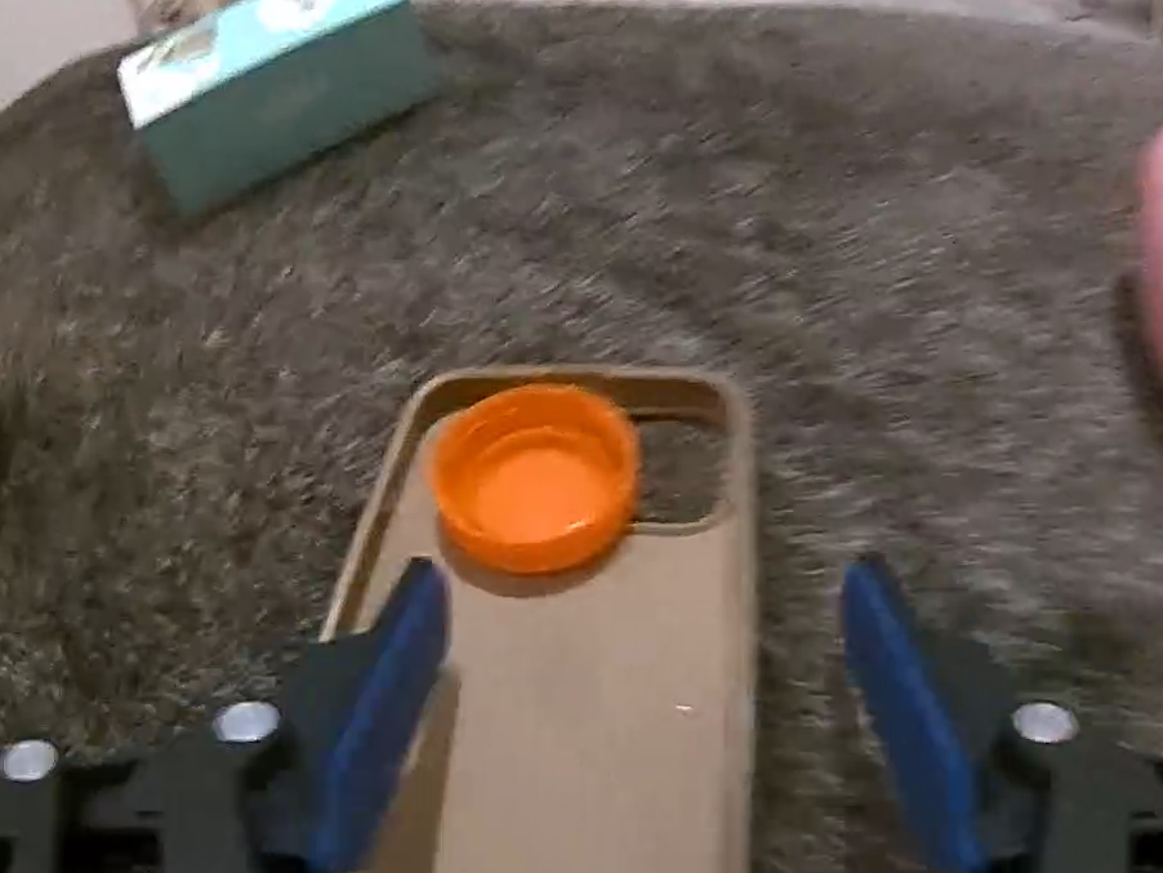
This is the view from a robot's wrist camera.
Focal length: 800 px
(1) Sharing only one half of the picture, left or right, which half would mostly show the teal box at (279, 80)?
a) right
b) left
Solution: b
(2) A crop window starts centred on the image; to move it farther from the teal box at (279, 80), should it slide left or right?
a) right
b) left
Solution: a
